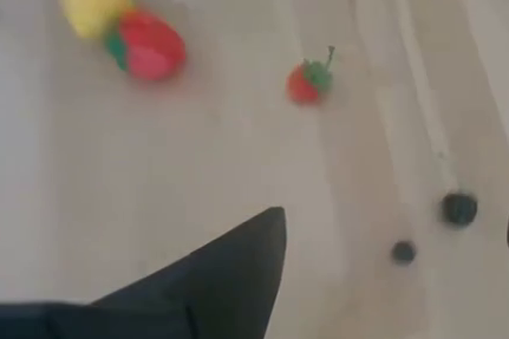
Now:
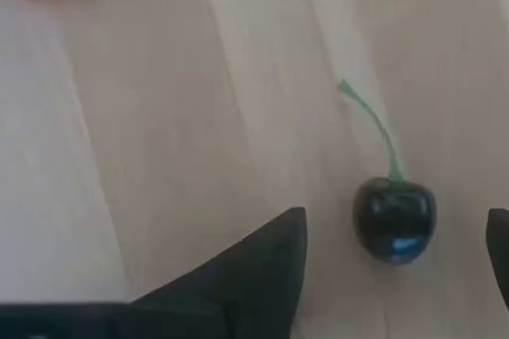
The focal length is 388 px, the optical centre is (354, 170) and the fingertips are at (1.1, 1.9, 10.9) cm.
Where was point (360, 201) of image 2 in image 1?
[445, 203]
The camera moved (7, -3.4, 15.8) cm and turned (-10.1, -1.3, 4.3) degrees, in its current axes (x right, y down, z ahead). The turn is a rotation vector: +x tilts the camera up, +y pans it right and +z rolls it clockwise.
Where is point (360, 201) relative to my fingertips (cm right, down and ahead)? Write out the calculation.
Same point in image 1: (445, 203)
Lens distortion: small
With the camera's turn undone = (445, 203) rotated by (10.1, 1.3, -4.3) degrees = (454, 127)
Disparity in x = 454 - 360 = 94 px
Pixels from centre = 454 - 354 = 100 px
Depth = (focal length · move right - pixels from centre · move ahead) / disparity = (388 · 7 - 100 · 15.8) / 94 = (2716 - 1580) / 94 = 1136 / 94 = 12.1 cm
Right of the camera = (x - centre x) · depth / focal length = (360 - 354) · 12.1 / 388 = 0.2 cm
Down from the camera = (y - centre y) · depth / focal length = (201 - 170) · 12.1 / 388 = 1.0 cm
From the fingertips = (right, down, depth) - fingertips = (0.2, 1.0, 12.1) - (1.1, 1.9, 10.9) = (-0.9, -0.9, 1.2) cm
Between the fingers? maybe
